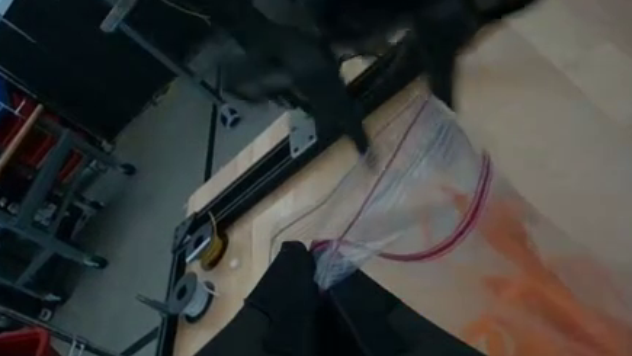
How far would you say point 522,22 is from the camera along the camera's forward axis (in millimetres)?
548

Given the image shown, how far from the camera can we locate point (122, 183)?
13.312 ft

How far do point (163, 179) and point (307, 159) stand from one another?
9.533ft

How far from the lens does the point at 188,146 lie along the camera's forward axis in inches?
133.76

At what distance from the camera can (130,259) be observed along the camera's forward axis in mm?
2972

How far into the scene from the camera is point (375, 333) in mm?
66

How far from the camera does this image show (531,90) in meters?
0.48

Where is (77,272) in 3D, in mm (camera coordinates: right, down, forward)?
(-1899, 753, 3571)

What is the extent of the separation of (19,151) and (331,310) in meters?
4.09

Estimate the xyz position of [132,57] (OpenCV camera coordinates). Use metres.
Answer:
(-1.715, -1.128, 4.253)

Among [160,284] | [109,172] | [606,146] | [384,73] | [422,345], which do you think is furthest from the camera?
[109,172]

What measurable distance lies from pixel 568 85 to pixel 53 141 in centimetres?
395.5

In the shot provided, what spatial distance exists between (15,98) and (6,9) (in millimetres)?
756

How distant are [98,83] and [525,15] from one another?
174.36 inches

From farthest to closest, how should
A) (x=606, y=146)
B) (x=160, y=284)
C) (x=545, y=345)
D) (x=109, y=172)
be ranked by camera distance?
(x=109, y=172) > (x=160, y=284) > (x=606, y=146) > (x=545, y=345)

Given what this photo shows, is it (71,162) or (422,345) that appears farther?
(71,162)

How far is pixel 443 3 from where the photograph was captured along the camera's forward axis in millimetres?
257

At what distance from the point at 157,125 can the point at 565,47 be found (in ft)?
13.84

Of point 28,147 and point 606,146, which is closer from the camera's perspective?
point 606,146

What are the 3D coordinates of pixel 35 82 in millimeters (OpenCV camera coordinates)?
(-2586, -886, 4097)

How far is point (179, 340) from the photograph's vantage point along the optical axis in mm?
674

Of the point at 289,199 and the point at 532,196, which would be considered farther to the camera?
the point at 289,199

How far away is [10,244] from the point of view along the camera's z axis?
3361 millimetres
